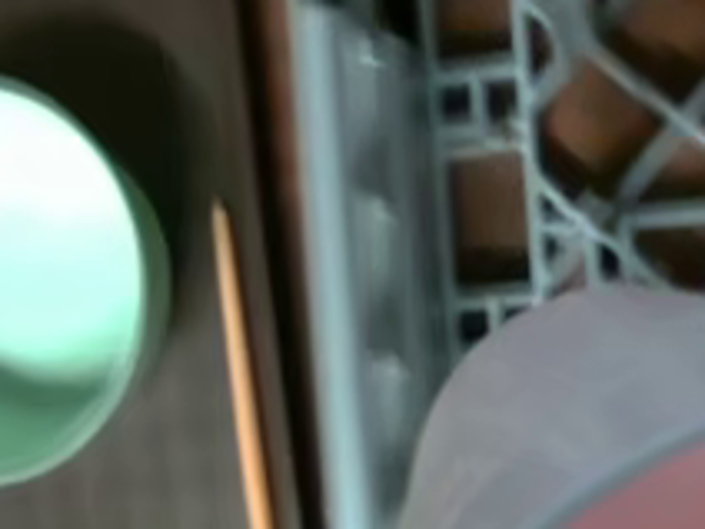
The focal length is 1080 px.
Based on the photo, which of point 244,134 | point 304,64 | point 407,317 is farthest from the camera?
point 244,134

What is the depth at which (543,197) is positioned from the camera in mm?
316

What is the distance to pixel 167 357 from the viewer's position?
362mm

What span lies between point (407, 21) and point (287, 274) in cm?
8.9

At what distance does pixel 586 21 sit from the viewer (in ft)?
1.03

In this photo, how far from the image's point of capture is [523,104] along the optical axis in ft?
1.04

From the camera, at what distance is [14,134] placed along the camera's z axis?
0.36 metres

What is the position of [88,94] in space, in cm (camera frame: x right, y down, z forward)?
(-9.0, -5.7, 36.9)

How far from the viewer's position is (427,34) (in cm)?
32.2

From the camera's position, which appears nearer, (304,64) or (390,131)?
(304,64)

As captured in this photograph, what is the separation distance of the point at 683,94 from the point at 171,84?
0.535ft

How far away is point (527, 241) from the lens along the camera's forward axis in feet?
1.07

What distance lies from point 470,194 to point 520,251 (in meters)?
0.02

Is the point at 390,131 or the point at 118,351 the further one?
the point at 118,351

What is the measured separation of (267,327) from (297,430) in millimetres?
35

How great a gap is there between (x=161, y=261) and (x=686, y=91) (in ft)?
0.55

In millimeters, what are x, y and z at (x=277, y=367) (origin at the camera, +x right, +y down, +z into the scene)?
(-24, 34, 350)

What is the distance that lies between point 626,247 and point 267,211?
115 mm

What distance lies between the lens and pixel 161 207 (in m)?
0.36

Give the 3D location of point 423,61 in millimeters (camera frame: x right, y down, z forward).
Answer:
(21, -58, 314)

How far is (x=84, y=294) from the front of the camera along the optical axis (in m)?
0.37

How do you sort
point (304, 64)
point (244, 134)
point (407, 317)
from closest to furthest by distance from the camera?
1. point (304, 64)
2. point (407, 317)
3. point (244, 134)

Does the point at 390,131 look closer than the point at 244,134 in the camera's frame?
Yes
